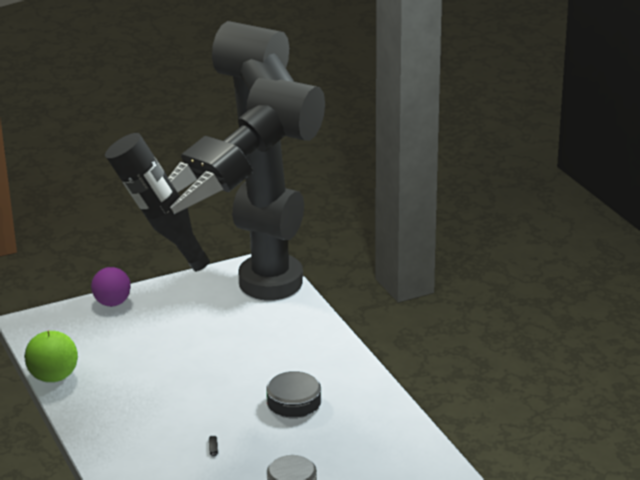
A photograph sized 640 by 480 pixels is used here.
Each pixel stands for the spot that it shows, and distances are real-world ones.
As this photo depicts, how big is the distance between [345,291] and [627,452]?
90.0 centimetres

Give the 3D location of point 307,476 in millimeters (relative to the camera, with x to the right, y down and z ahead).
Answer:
(-16, 307, 2135)

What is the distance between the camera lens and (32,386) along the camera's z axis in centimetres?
258.9

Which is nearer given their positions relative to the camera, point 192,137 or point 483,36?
point 192,137

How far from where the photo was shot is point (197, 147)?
2.494m

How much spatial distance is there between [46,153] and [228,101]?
2.032ft

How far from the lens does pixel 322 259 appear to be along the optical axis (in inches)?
168.34

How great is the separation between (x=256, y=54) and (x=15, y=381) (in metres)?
1.549

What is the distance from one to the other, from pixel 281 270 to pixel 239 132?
1.267 ft

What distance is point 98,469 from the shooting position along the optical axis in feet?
7.891

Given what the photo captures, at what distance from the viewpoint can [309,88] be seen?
2.485 meters

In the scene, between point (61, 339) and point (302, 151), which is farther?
point (302, 151)

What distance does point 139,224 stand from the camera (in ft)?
14.592

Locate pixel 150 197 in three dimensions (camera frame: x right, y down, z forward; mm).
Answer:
(-249, -62, 2408)

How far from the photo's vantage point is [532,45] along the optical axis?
5.451 m

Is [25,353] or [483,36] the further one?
[483,36]

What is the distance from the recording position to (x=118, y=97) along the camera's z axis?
16.877ft
